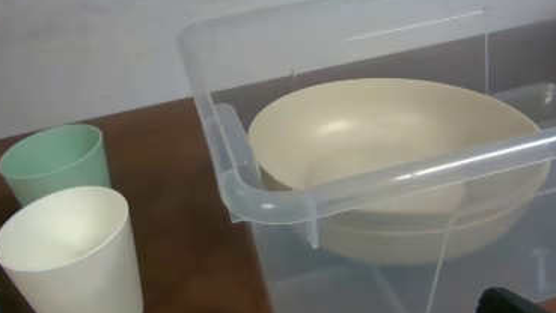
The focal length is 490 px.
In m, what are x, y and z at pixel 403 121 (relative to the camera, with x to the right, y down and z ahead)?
(0.107, -0.031, 0.431)

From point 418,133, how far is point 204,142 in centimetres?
22.0

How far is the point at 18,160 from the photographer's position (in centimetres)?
36.4

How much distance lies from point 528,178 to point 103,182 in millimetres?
283

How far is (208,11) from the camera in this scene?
576 millimetres

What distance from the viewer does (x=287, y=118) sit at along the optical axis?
0.398 metres

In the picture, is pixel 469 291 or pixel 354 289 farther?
pixel 469 291

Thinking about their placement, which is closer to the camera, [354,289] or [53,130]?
[354,289]

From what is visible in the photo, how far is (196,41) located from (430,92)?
0.204 meters

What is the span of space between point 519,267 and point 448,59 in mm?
263

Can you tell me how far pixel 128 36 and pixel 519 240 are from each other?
0.468 metres

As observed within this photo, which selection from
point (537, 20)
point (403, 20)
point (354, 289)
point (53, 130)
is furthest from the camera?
point (537, 20)

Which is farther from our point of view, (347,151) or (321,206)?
(347,151)

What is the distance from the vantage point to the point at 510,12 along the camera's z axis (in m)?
0.476

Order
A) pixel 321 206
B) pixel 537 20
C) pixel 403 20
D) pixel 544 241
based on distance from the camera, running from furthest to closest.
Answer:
pixel 537 20, pixel 403 20, pixel 544 241, pixel 321 206

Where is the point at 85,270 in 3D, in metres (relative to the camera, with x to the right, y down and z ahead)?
(-0.102, 0.060, 0.253)

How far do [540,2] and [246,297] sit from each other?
1.289 feet

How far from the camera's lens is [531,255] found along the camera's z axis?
0.875 ft

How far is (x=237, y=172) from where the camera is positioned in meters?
0.198

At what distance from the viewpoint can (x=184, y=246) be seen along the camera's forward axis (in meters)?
0.379

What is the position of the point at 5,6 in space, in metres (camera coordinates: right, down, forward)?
(-0.301, -0.165, 0.513)

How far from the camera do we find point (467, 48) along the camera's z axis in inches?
18.99

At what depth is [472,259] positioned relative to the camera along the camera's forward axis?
25.2cm
